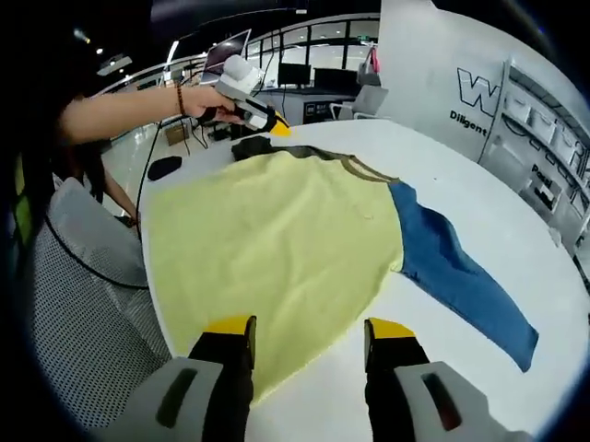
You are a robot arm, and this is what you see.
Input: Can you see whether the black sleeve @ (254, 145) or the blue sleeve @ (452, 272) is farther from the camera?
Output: The more distant is the black sleeve.
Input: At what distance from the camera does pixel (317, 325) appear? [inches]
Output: The depth is 6.5 inches.
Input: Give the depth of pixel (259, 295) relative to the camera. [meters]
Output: That's 0.184 meters.
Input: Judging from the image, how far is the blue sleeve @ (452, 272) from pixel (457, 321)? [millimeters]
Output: About 68 millimeters.
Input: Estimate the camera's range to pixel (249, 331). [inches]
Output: Maybe 3.4 inches.
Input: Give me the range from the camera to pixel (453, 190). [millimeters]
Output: Its depth is about 378 millimeters.
